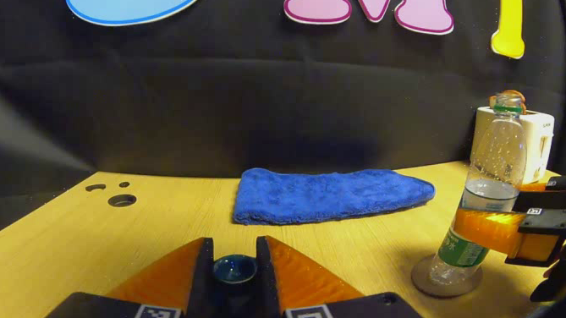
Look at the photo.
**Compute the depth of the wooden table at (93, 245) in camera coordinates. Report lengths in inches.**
11.0 inches

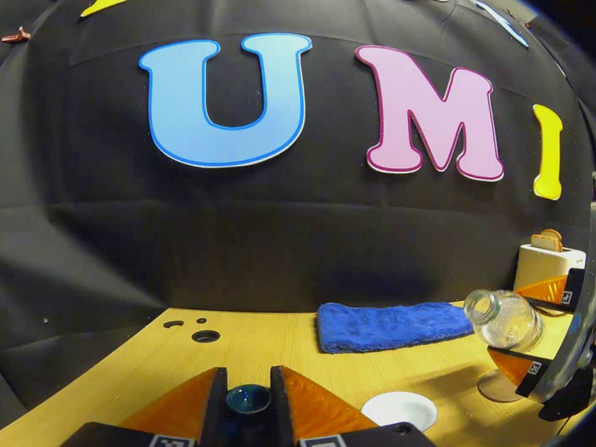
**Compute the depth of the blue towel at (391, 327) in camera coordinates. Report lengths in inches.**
17.9 inches

